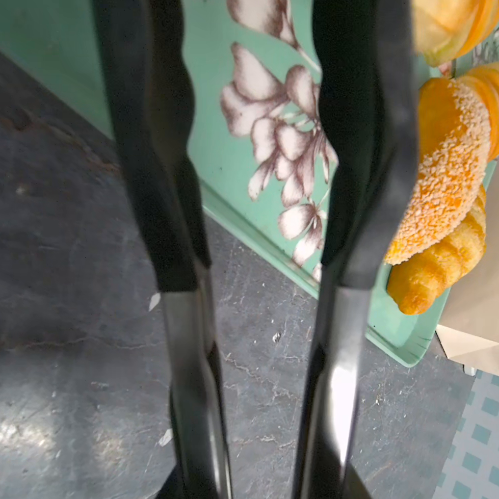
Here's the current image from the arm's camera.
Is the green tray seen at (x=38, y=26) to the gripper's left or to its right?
Left
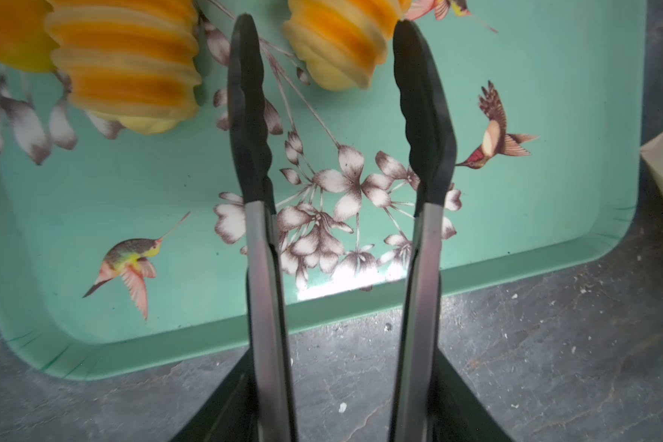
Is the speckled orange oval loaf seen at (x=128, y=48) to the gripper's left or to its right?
Left
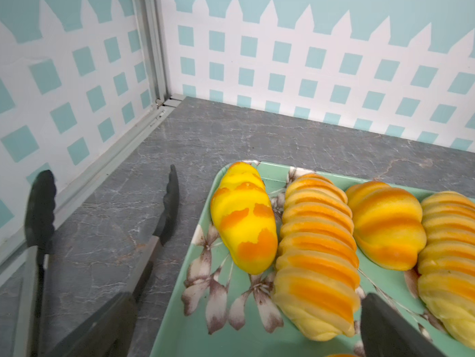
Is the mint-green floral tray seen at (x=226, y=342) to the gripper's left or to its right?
Left
